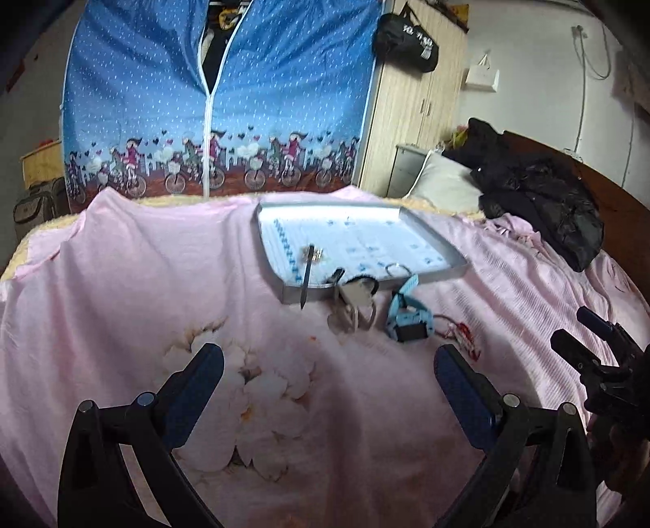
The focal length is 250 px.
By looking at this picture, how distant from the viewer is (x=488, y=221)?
0.735 m

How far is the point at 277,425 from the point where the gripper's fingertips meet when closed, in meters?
0.076

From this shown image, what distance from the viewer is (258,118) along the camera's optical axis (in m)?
0.880

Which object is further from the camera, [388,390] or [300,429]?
[388,390]

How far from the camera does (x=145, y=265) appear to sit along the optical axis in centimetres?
27.3

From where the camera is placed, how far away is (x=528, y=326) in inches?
11.27

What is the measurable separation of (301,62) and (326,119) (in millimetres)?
311

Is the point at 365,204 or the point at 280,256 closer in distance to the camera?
the point at 280,256

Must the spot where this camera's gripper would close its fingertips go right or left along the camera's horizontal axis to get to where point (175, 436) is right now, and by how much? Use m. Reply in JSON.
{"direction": "left", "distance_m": 0.048}

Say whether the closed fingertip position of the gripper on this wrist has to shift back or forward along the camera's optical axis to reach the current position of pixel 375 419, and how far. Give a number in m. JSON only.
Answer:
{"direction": "forward", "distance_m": 0.034}

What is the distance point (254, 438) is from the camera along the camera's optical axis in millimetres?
130

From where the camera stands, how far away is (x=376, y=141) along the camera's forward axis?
124.8cm

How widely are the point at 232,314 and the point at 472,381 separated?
239mm

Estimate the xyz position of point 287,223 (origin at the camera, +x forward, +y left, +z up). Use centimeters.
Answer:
(47.3, 7.5, 9.7)

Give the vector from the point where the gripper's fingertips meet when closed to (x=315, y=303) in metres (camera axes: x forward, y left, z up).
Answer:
(0.186, 0.013, -0.003)

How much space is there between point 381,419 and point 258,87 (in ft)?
3.776

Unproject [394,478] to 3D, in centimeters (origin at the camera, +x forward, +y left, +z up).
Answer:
(12.6, -4.8, -14.3)

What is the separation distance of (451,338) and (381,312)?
0.328 feet

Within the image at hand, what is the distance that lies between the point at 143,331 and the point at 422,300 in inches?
14.19

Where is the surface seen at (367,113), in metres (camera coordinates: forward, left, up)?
(1.131, -0.221, 0.863)

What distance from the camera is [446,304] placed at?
34.3 centimetres

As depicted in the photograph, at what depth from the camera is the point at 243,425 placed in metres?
0.137

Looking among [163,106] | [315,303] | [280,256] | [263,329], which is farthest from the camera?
[163,106]

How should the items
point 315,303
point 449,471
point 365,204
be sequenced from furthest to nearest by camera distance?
point 365,204
point 315,303
point 449,471

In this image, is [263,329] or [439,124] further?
[439,124]

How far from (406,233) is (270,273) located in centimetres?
33.6

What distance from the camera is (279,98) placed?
86.3 centimetres
